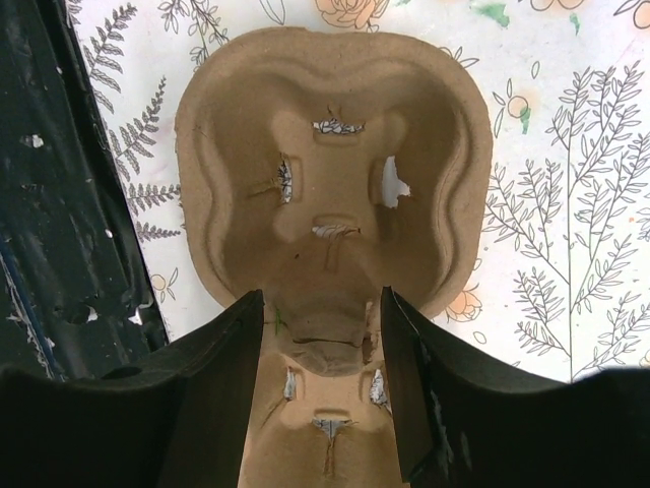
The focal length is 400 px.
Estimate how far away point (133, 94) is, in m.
0.17
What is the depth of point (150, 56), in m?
0.17
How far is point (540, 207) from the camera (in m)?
0.17
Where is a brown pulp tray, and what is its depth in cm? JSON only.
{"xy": [335, 153], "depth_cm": 17.0}
